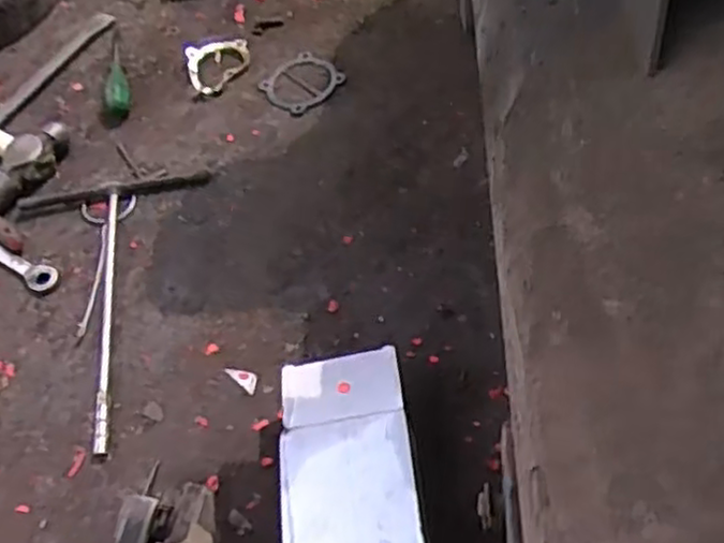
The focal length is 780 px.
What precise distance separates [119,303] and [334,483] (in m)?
0.322

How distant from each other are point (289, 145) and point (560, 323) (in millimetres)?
605

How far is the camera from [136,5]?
109.2 cm

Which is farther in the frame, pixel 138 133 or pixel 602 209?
pixel 138 133

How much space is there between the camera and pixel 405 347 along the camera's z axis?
0.716 meters

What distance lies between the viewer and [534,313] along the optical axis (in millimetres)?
350

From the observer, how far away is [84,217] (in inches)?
33.78

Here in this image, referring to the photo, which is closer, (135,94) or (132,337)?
(132,337)

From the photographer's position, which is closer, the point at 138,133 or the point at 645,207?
the point at 645,207

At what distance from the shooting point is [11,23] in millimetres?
1053

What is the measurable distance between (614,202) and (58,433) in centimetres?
58.4

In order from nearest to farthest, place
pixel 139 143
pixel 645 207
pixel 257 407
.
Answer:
pixel 645 207 < pixel 257 407 < pixel 139 143

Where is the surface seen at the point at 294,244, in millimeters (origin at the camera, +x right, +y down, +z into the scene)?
(-70, -28, 812)

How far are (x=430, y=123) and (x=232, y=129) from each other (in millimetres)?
232

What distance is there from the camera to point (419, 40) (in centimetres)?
96.1

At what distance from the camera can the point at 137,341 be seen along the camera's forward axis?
759 millimetres

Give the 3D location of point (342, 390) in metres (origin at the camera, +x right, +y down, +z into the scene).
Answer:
(-0.015, 0.096, 0.633)

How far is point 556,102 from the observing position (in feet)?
1.230

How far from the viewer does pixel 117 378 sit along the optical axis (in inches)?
28.94

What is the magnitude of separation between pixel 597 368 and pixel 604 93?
0.131 m

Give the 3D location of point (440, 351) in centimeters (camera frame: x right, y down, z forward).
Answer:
(7.1, 7.2, 70.0)

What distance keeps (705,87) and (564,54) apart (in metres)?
0.090

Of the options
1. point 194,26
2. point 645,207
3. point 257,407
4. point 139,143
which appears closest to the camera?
point 645,207
